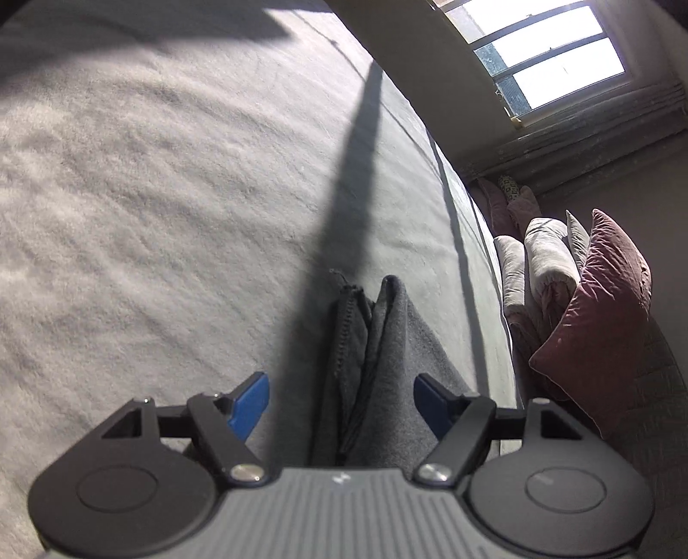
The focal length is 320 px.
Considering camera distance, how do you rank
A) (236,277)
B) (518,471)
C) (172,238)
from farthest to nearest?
1. (236,277)
2. (172,238)
3. (518,471)

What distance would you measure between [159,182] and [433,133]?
7.288ft

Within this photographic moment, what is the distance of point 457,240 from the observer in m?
0.640

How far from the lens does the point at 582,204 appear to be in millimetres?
1732

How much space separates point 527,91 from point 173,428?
259.7 cm

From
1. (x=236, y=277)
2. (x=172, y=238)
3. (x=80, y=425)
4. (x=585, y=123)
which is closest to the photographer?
(x=80, y=425)

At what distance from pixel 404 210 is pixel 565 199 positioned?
210.8 cm

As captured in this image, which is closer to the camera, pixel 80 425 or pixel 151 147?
pixel 80 425

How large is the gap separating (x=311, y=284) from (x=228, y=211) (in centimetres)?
7.2

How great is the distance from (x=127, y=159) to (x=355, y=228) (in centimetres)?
20.1

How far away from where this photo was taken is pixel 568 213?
97.4 centimetres

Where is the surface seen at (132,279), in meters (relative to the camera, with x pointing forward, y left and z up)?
(0.113, 0.087, 0.010)

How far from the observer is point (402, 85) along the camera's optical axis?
68.75 inches

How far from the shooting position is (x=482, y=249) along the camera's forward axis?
2.932 ft

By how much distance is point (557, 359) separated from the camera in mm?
686

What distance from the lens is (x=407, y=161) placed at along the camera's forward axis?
1.840ft

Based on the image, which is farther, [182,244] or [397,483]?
[182,244]

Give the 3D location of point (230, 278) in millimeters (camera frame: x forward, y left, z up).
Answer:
(157, 56, 13)

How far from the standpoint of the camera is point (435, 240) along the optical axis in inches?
19.30

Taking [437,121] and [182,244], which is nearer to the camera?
[182,244]

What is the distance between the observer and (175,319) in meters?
0.125

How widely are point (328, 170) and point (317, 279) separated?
0.129m

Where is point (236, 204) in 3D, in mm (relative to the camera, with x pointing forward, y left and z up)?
(176, 61, 58)
